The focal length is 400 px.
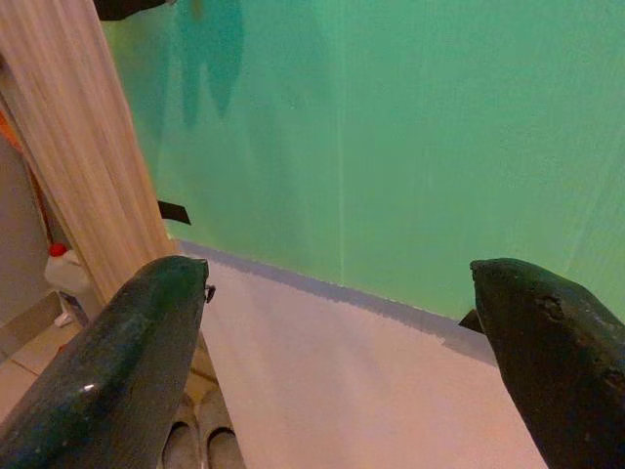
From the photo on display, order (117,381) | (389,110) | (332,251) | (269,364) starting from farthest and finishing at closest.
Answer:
1. (269,364)
2. (332,251)
3. (389,110)
4. (117,381)

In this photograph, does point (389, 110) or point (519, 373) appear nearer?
point (519, 373)

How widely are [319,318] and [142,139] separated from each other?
188mm

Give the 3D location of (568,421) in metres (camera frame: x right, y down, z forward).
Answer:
(0.042, 0.032, 0.065)

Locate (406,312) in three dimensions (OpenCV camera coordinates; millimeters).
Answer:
(62, 54, 262)

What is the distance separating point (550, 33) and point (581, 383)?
135mm

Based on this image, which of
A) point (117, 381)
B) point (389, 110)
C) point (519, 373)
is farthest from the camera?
point (389, 110)

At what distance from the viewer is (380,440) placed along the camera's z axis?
0.362 metres

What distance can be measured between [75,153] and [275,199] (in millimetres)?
532

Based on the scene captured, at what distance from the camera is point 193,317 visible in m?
0.085

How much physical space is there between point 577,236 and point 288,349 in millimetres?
252

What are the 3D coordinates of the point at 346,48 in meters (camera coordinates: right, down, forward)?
(0.015, -0.084, 0.182)

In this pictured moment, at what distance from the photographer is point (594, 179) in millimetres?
162

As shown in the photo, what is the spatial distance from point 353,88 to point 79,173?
624 millimetres

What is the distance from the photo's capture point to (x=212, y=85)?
0.229m

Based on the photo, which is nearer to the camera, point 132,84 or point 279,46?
point 279,46

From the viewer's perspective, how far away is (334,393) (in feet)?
1.178

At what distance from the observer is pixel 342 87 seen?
0.630 ft

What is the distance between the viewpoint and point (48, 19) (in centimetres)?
48.8

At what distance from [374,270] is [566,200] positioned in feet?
0.359

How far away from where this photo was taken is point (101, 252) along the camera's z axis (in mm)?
778

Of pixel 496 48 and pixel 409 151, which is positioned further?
pixel 409 151

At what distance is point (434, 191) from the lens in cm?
19.8
